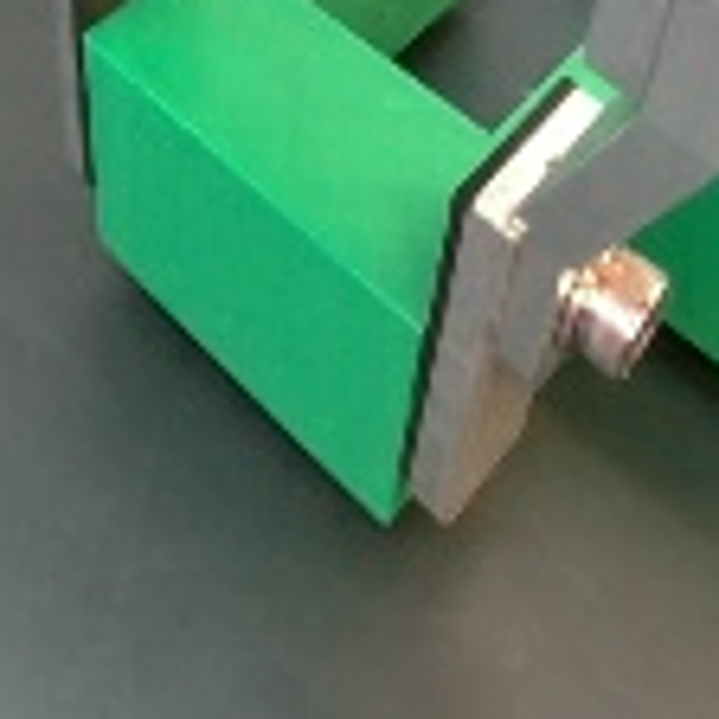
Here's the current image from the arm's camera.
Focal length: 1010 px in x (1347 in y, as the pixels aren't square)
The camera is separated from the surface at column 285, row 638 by 5.3 inches.
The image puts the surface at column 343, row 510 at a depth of 5.8 inches.
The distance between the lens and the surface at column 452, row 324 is 4.8 inches.
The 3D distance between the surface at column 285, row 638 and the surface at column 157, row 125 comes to 2.3 inches.
